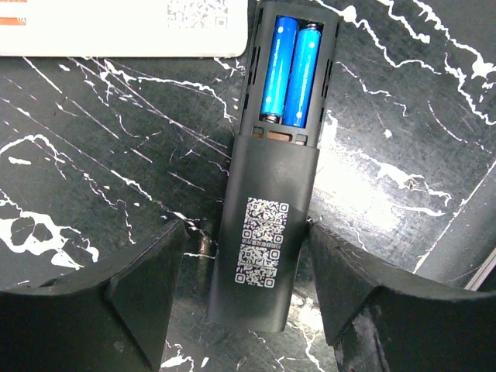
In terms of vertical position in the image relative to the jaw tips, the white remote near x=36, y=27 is further up.
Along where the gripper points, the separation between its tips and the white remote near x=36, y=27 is 6.7 centimetres.
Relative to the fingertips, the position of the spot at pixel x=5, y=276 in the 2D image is lower.
